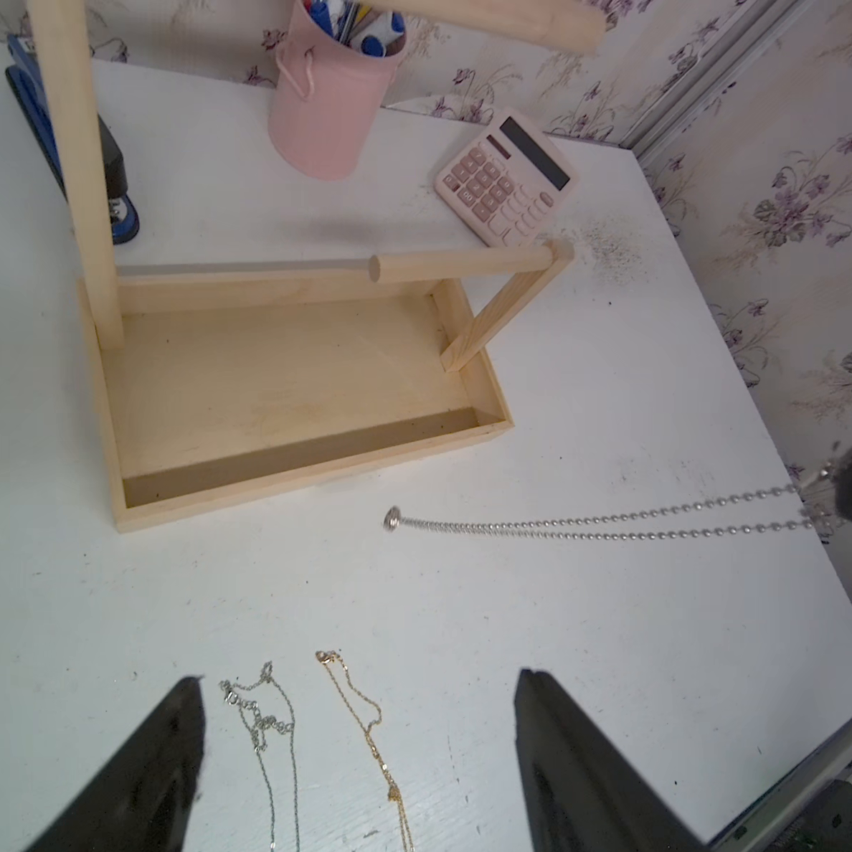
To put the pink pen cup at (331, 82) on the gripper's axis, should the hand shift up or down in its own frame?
up
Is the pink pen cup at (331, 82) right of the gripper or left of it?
left
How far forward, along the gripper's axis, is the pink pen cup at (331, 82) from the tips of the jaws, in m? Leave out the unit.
0.390
